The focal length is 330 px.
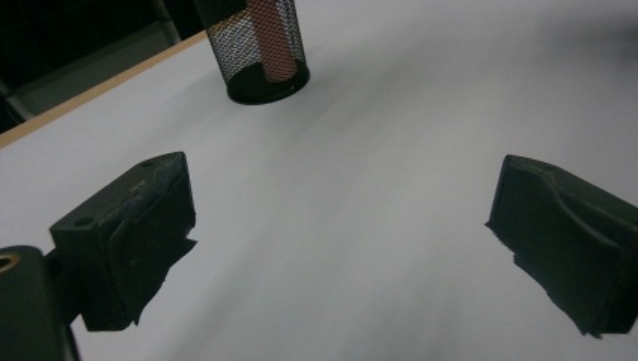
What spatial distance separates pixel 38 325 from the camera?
4.8cm

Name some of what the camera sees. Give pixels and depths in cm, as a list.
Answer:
- cup (259,53): 27.9 cm

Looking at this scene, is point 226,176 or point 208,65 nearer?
point 226,176

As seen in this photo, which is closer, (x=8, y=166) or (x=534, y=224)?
(x=534, y=224)

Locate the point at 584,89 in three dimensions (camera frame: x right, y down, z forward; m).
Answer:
(0.195, -0.067, 0.238)

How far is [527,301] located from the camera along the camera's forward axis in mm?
136

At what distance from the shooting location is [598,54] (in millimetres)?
269

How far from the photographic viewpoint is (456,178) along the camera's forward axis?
0.194 metres

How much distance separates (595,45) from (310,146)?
0.265 metres

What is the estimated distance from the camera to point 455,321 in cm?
13.5

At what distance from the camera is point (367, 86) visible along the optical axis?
11.52 inches

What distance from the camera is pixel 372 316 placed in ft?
0.467

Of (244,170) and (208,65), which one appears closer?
(244,170)

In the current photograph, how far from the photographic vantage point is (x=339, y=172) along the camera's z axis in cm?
21.5

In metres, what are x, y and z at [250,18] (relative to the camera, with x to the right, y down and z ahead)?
(-0.054, -0.127, 0.256)

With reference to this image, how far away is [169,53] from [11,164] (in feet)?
0.891

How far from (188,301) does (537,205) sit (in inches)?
6.13

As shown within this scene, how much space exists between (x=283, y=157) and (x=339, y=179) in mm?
50
